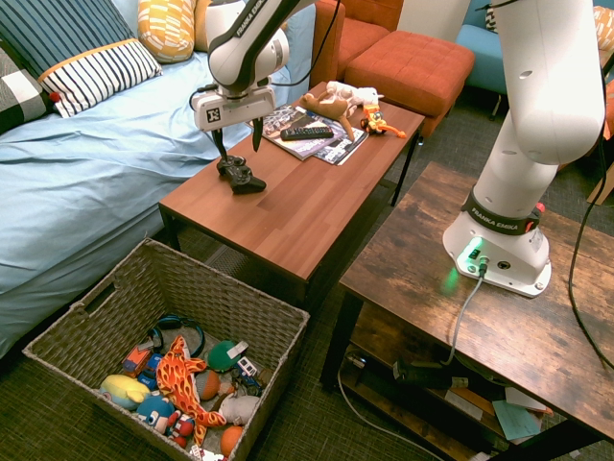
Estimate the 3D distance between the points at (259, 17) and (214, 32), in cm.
17.8
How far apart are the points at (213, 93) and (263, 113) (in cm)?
13.3
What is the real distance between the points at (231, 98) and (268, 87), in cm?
9.2
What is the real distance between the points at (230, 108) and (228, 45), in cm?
22.0
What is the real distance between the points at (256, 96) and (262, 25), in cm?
27.7
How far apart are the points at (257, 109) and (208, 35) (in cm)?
19.6
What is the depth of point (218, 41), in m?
0.67
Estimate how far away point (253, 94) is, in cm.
86.8
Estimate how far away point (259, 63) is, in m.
0.69
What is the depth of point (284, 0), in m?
0.58
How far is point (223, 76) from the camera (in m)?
0.69
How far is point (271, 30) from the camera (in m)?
0.61
